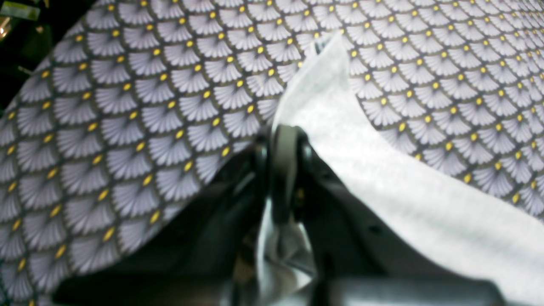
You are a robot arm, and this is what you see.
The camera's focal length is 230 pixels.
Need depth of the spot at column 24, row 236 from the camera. 14.4 centimetres.
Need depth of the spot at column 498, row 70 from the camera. 21.6 centimetres.
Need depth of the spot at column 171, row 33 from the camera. 20.8 centimetres.
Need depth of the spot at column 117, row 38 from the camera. 20.3 centimetres.
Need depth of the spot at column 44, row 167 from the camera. 16.1 centimetres.
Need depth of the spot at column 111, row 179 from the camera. 16.0 centimetres.
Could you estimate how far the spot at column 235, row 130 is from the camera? 17.8 centimetres.
